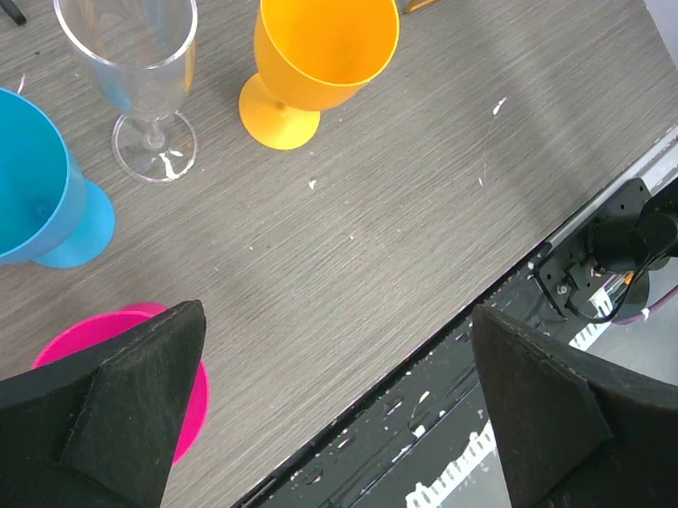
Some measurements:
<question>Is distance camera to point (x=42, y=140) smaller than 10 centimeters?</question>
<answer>no</answer>
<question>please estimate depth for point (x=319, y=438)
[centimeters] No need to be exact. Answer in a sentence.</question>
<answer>The range from the camera to point (x=319, y=438) is 42 centimeters.</answer>
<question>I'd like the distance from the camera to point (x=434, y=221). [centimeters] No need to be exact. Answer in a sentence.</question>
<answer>The z-distance from the camera to point (x=434, y=221) is 46 centimeters.</answer>
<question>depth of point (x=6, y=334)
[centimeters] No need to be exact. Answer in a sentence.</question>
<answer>Seen from the camera, point (x=6, y=334) lies at a depth of 34 centimeters.</answer>
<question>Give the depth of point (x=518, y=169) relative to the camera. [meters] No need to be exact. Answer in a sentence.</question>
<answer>Seen from the camera, point (x=518, y=169) lies at a depth of 0.50 meters.</answer>
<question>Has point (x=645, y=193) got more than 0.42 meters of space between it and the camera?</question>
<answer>yes</answer>
